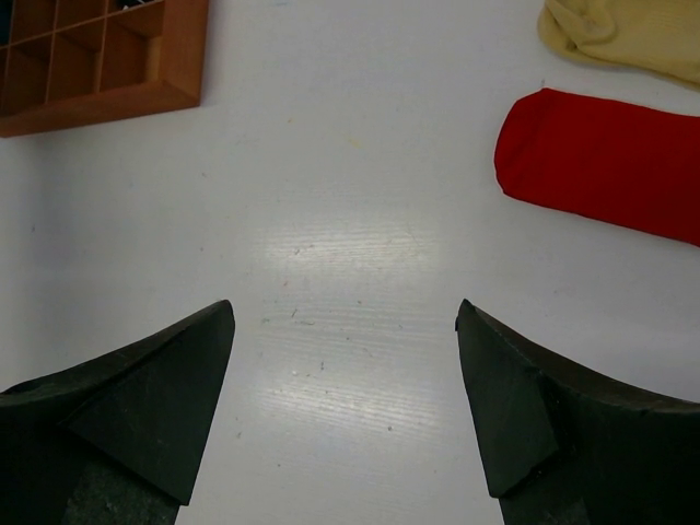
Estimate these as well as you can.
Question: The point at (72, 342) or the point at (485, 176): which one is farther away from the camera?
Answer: the point at (72, 342)

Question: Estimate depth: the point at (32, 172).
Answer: approx. 54.6 cm

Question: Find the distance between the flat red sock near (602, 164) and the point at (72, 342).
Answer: approx. 55.7 cm

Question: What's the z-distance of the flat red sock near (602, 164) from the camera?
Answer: approx. 28.5 cm

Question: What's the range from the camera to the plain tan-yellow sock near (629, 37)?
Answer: approx. 28.3 cm

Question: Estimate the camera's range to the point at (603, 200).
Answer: approx. 28.4 cm

